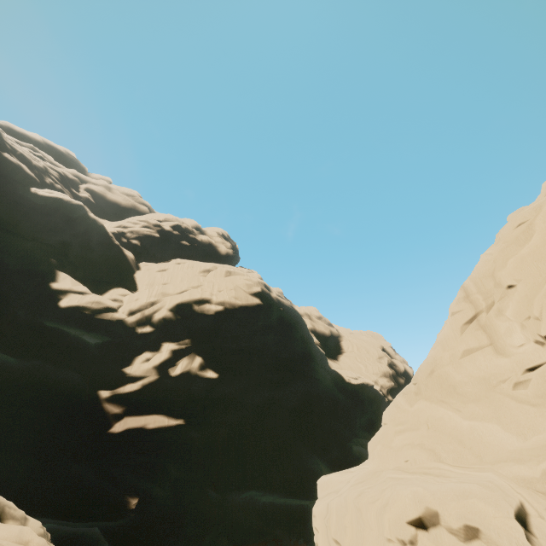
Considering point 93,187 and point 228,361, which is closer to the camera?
point 228,361

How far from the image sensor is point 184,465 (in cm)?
3075

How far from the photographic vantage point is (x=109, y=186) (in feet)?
244

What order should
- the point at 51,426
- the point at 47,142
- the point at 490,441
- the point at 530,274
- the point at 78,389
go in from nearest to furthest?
the point at 490,441 → the point at 530,274 → the point at 51,426 → the point at 78,389 → the point at 47,142

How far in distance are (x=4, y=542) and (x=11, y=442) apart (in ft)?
75.4

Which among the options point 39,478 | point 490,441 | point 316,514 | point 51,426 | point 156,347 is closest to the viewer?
point 490,441

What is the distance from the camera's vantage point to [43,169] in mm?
57156

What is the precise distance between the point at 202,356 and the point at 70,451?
50.3 feet

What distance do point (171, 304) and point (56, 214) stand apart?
2708 cm

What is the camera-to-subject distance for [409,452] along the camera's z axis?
13.4 meters

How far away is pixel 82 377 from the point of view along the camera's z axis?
29.5 m

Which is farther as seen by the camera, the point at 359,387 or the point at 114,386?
the point at 359,387

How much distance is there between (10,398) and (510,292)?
37.5 metres

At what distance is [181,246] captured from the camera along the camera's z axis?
61.0m

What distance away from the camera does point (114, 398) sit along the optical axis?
29.2 meters

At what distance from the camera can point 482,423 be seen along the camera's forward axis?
1249 cm

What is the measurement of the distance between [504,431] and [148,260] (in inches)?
2213

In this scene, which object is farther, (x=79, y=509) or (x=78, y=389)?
(x=78, y=389)

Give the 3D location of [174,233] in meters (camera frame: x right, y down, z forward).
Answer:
(-22.38, -9.01, 62.00)

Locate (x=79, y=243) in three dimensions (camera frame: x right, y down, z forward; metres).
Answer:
(-32.56, -4.96, 46.00)

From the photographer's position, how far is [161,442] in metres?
29.9

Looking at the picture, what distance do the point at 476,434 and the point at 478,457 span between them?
97 cm

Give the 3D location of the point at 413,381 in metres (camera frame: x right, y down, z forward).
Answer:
(8.47, 6.57, 16.48)
